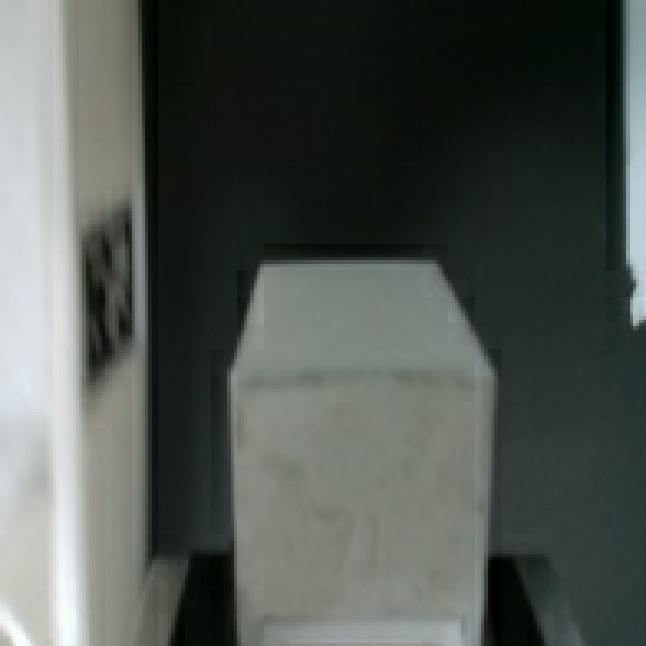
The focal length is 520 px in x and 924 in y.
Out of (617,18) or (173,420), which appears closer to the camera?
(617,18)

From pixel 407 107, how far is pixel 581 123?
3.8 cm

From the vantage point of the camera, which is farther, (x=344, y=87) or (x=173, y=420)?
(x=173, y=420)

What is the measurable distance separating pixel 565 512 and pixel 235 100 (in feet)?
0.331

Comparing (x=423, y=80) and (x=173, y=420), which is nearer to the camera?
(x=423, y=80)

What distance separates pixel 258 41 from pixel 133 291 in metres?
0.048

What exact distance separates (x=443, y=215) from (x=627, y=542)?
0.068 metres

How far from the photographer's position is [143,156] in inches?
5.11

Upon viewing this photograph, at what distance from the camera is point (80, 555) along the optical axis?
11.6 cm

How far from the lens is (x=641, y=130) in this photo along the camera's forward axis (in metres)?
0.115

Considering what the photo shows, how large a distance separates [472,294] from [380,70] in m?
0.037

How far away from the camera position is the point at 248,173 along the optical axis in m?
0.127

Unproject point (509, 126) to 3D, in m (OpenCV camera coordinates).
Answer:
(0.042, -0.025, 0.118)

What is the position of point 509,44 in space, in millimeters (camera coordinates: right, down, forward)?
(41, -35, 115)

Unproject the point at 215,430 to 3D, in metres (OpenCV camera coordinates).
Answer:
(-0.029, 0.016, 0.140)

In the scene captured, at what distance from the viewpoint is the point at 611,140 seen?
11.6 centimetres

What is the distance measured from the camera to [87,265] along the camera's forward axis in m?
0.114

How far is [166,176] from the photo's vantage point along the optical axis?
12.9 centimetres

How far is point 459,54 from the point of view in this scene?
11.7 centimetres

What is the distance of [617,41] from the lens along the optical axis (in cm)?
11.2

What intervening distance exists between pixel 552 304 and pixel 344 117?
0.055 meters
